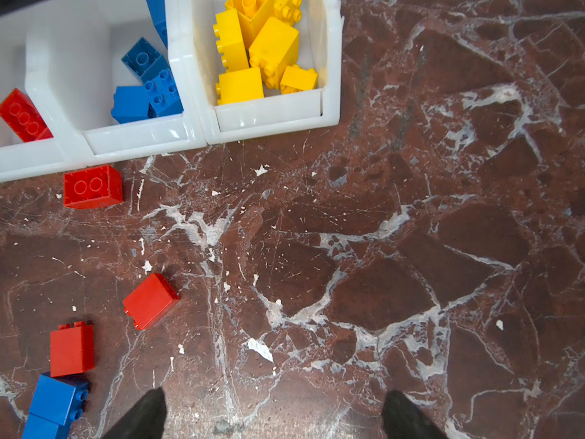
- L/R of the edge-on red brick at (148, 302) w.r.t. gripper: left
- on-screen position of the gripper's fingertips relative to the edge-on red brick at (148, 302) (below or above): below
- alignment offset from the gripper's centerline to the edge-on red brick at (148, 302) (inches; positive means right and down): (-4, 3)
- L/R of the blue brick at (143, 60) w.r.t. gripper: left
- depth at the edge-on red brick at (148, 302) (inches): 10
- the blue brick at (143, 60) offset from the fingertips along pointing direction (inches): 11
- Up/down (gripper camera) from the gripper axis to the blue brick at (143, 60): up
